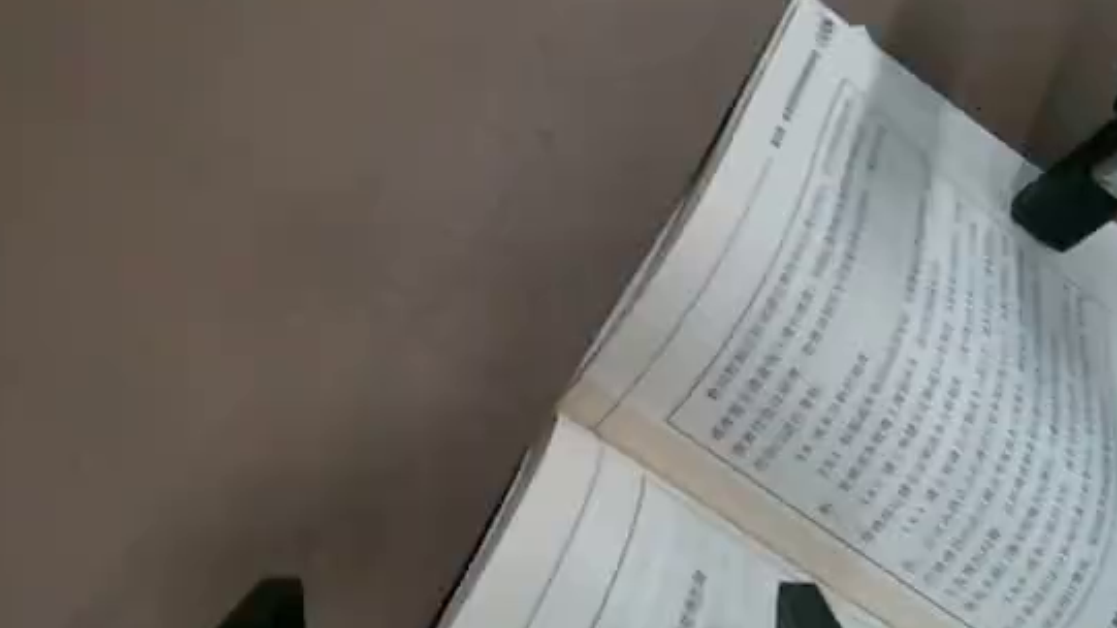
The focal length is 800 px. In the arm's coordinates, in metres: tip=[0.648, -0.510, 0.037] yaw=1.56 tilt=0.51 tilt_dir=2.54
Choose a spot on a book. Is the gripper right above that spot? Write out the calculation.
Book: at (847, 385)
Spot straight below the gripper: (545, 593)
Error right in the picture ~ 0.077 m
Error up in the picture ~ 0.048 m
Picture right, in the arm's axes = (cos(yaw), sin(yaw)) = (cos(1.56), sin(1.56)) = (0.011, 1.000)
Picture up, in the arm's axes = (-sin(yaw), cos(yaw)) = (-1.000, 0.011)
Move = error right * picture right + error up * picture up = 0.077 * (0.011, 1.000) + 0.048 * (-1.000, 0.011) = (-0.047, 0.078) m
Goal = tip + move = (0.648, -0.510) + (-0.047, 0.078) = (0.601, -0.432) m
Length of the move = sqrt((-0.047)**2 + 0.078**2) = 0.091 m
Lined up (within 0.02 m)? 0.091 >= 0.02, so no
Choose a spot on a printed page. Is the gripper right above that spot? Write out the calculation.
Printed page: at (985, 426)
Spot straight below the gripper: (545, 593)
Error right in the picture ~ 0.118 m
Error up in the picture ~ 0.040 m
Picture right, in the arm's axes = (cos(yaw), sin(yaw)) = (cos(1.56), sin(1.56)) = (0.011, 1.000)
Picture up, in the arm's axes = (-sin(yaw), cos(yaw)) = (-1.000, 0.011)
Move = error right * picture right + error up * picture up = 0.118 * (0.011, 1.000) + 0.040 * (-1.000, 0.011) = (-0.039, 0.118) m
Goal = tip + move = (0.648, -0.510) + (-0.039, 0.118) = (0.609, -0.392) m
Length of the move = sqrt((-0.039)**2 + 0.118**2) = 0.124 m
Lined up (within 0.02 m)? 0.124 >= 0.02, so no
